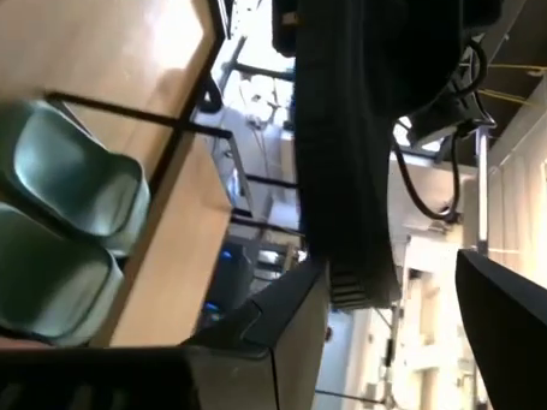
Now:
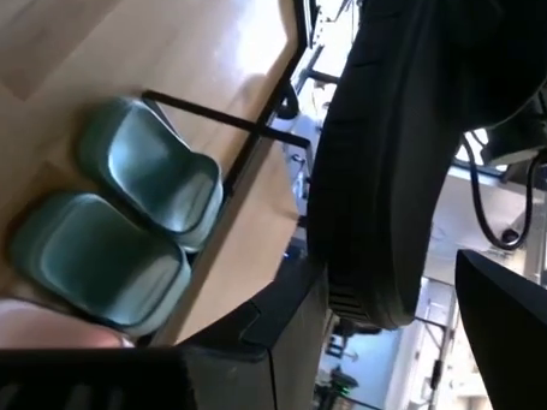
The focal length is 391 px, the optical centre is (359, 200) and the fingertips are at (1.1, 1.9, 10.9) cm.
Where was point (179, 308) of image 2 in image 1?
[112, 314]
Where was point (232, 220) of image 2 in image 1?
[159, 218]
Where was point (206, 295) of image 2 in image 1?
[137, 298]
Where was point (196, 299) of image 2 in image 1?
[127, 304]
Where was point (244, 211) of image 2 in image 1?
[170, 207]
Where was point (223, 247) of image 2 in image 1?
[150, 246]
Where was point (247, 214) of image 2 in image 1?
[173, 211]
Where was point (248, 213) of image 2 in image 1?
[175, 210]
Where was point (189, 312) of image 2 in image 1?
[120, 317]
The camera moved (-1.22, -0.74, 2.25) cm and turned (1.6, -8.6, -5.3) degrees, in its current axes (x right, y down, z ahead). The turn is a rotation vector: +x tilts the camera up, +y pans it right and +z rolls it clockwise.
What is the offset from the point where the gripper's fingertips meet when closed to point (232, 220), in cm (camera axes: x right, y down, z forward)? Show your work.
Same point in image 1: (159, 218)
Lens distortion: small
With the camera's turn undone = (159, 218) rotated by (-1.6, 8.6, 5.3) degrees = (227, 213)
Shift in y = 213 − 220 = -7 px, too small to triangulate
Depth by eye ≈ 32.6 cm
Right of the camera = (x − centre x) × depth / focal length = (232 − 359) × 32.6 / 391 = -10.6 cm
Down from the camera = (y − centre y) × depth / focal length = (220 − 200) × 32.6 / 391 = 1.7 cm
Offset = (right, down, depth) − fingertips = (-10.6, 1.7, 32.6) − (1.1, 1.9, 10.9) = (-11.7, -0.2, 21.7) cm
Between the fingers? no
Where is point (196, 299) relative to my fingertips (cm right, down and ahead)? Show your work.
Same point in image 1: (127, 304)
Lens distortion: small
With the camera's turn undone = (127, 304) rotated by (-1.6, 8.6, 5.3) degrees = (191, 290)
Shift in y = 290 − 299 = -9 px, too small to triangulate
Depth by eye ≈ 29.7 cm
Right of the camera = (x − centre x) × depth / focal length = (196 − 359) × 29.7 / 391 = -12.4 cm
Down from the camera = (y − centre y) × depth / focal length = (299 − 200) × 29.7 / 391 = 7.5 cm
Offset = (right, down, depth) − fingertips = (-12.4, 7.5, 29.7) − (1.1, 1.9, 10.9) = (-13.5, 5.6, 18.8) cm
Between the fingers? no
